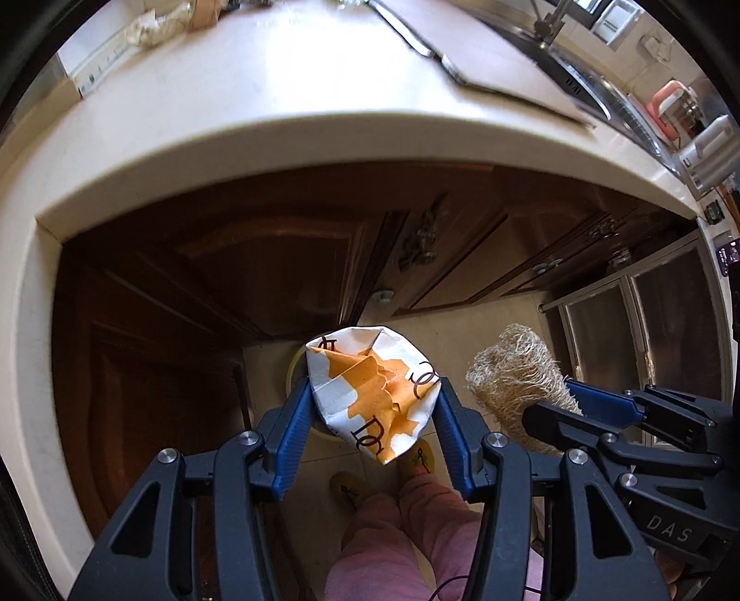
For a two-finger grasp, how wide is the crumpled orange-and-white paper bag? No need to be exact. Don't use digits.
Six centimetres.
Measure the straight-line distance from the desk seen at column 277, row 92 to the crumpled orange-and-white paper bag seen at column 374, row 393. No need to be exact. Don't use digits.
Sixteen centimetres.
